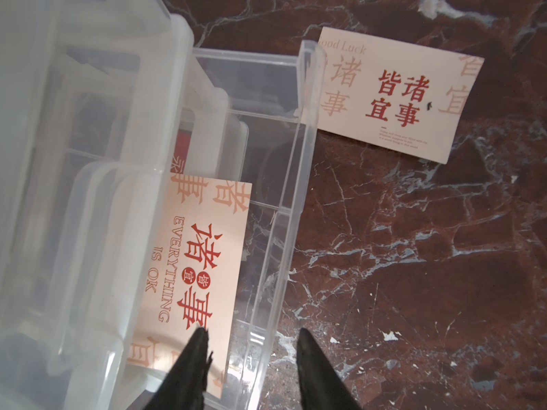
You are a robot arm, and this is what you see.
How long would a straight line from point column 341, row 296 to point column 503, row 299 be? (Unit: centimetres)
13.0
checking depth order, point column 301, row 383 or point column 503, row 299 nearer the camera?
point column 301, row 383
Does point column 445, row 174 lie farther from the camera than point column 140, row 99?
Yes
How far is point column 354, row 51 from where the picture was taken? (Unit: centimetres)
24.1
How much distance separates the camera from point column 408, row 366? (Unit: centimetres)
22.3
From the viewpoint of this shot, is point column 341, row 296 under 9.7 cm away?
No
